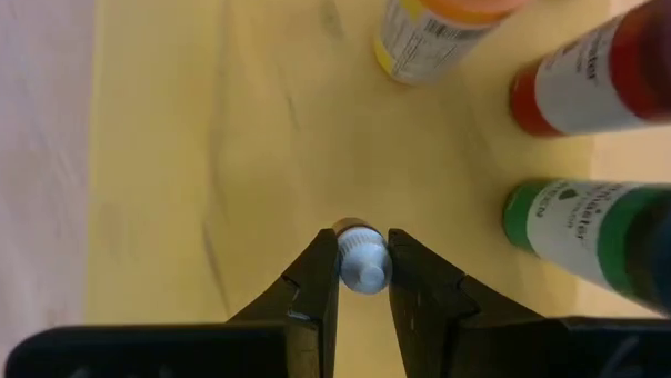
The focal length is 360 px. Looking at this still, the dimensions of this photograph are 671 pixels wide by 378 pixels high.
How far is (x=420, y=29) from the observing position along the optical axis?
99mm

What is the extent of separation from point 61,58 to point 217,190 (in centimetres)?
8.9

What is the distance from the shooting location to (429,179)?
159mm

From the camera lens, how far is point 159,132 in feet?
0.517

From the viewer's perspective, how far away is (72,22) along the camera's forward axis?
155 millimetres

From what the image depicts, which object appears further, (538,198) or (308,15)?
(308,15)

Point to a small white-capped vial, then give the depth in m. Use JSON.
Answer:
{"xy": [362, 262], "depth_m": 0.093}

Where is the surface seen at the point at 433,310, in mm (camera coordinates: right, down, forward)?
(19, 24, 70)

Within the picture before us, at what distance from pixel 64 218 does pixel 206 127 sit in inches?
3.00

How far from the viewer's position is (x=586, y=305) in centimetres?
16.2

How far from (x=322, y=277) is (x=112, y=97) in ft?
0.455

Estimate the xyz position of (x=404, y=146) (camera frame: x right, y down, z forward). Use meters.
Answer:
(0.030, -0.019, 0.158)

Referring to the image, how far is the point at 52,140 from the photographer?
15.8 cm

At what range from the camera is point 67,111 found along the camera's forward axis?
0.157m

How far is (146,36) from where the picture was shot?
0.155m

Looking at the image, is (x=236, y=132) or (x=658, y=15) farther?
(x=236, y=132)

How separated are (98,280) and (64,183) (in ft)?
0.150

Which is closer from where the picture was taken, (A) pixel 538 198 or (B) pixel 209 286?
(A) pixel 538 198
